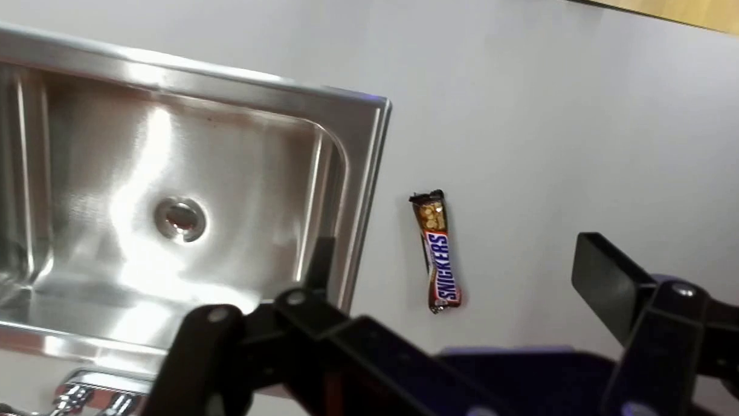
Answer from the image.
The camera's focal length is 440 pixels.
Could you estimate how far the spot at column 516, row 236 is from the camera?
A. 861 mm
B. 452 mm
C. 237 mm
B.
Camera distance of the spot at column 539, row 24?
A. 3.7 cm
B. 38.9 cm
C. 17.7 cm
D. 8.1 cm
B.
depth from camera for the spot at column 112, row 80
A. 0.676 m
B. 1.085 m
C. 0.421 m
C.
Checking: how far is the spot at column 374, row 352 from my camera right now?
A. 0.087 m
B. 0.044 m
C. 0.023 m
A.
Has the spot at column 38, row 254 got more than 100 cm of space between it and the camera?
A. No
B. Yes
A.
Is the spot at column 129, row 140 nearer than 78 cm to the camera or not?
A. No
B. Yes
B.
